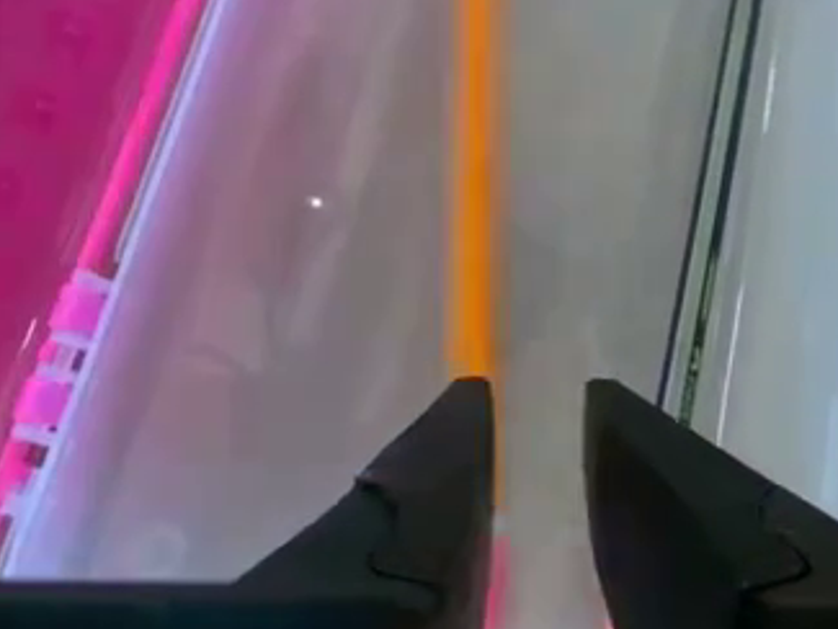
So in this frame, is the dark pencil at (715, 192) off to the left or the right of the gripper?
Right.
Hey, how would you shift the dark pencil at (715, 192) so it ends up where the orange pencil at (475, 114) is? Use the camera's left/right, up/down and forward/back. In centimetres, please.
Left: 5.6 cm, up: 1.6 cm and back: 1.2 cm.
